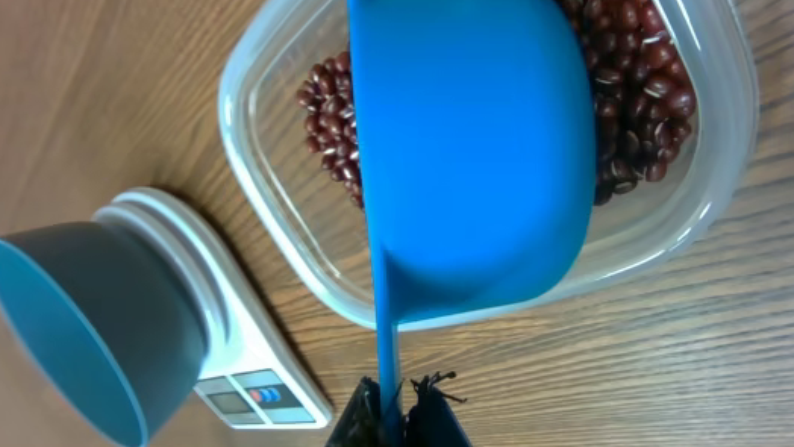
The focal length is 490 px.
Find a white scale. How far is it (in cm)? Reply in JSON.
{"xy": [256, 388], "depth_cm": 38.0}
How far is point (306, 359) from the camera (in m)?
0.36
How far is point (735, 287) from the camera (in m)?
0.18
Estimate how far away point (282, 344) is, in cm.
35.1
